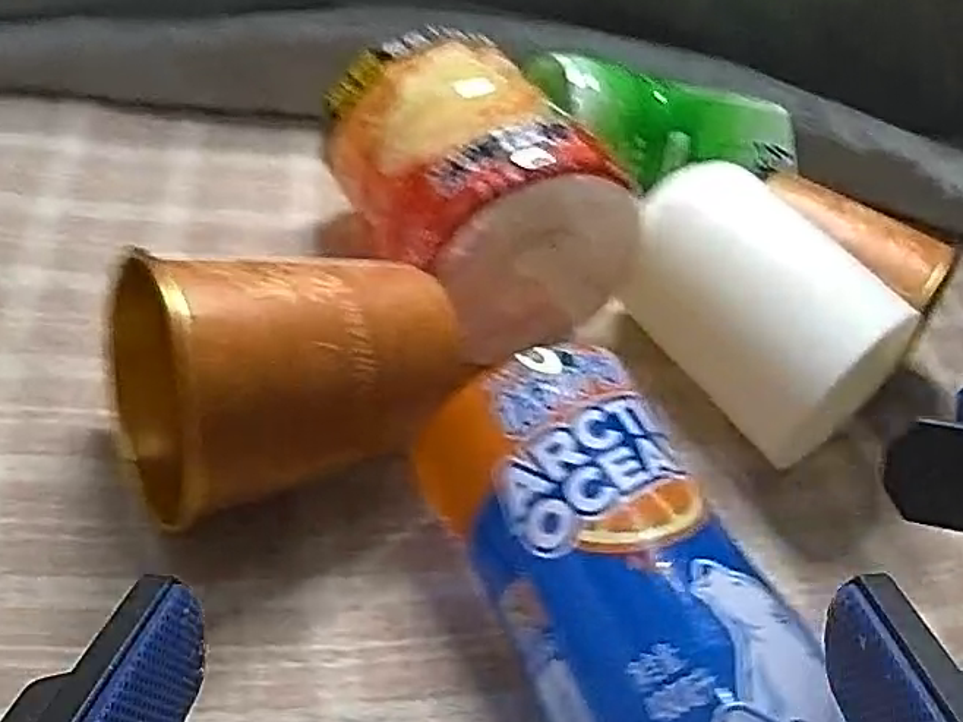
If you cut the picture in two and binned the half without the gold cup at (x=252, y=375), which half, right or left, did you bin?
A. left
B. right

B

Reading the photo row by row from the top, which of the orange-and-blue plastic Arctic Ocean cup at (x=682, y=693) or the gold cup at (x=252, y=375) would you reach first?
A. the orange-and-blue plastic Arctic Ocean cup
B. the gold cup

B

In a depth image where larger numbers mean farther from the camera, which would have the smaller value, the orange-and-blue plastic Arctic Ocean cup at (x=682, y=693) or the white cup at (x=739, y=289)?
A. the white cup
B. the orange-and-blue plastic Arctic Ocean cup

B

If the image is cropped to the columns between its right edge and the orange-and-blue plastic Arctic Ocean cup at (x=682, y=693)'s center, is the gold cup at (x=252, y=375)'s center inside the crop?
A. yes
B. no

B

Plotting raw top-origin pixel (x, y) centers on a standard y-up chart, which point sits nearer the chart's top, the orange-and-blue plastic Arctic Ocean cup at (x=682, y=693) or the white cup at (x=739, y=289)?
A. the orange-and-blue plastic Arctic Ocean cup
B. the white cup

A

